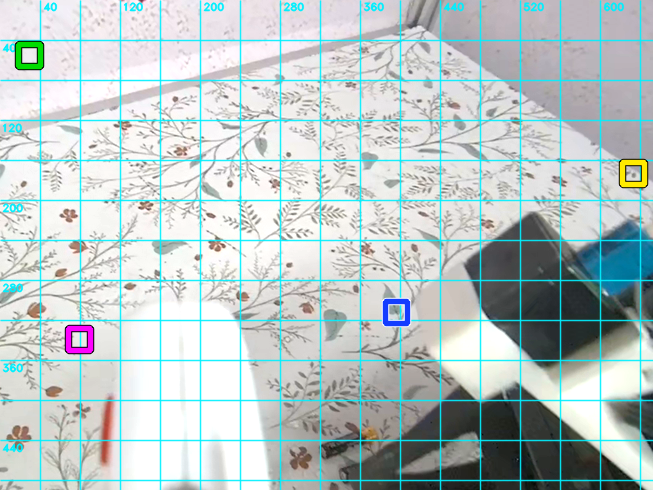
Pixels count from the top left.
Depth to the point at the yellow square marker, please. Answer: Somewhere near 28.5 in.
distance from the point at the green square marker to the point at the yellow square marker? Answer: About 26.9 in, straight-line.
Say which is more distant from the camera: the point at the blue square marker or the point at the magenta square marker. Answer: The point at the blue square marker, I'd say.
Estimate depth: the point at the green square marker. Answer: About 21.6 in from the camera.
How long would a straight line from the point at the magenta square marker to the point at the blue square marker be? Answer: It's about 10.6 in.
